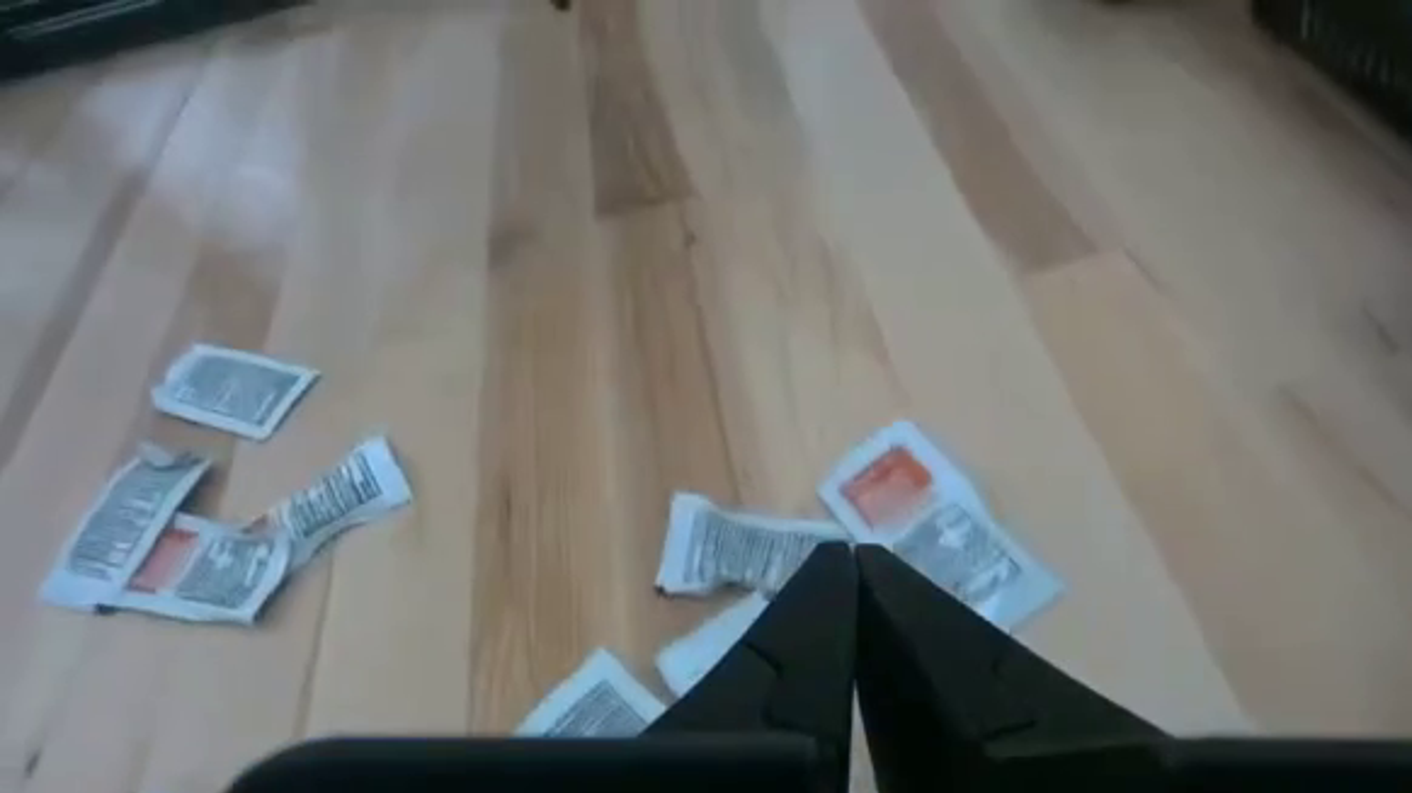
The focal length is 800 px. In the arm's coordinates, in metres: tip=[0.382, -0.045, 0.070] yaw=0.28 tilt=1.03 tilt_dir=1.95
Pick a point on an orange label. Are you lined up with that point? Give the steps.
Orange label: pixel (886, 488)
Spot straight below the gripper: (886, 748)
Offset right in the picture ≈ 0.005 m
Offset up in the picture ≈ 0.066 m
Picture right, in the arm's axes = (cos(yaw), sin(yaw)) = (cos(0.28), sin(0.28)) = (0.961, 0.276)
Picture up, in the arm's axes = (-sin(yaw), cos(yaw)) = (-0.276, 0.961)
Move = offset right * picture right + offset up * picture up = 0.005 * (0.961, 0.276) + 0.066 * (-0.276, 0.961) = (-0.013, 0.065) m
Goal = tip + move = (0.382, -0.045) + (-0.013, 0.065) = (0.369, 0.020) m
Length of the move = sqrt((-0.013)^2 + 0.065^2) = 0.066 m
Lined up (within 0.02 m)? 0.066 >= 0.02, so no
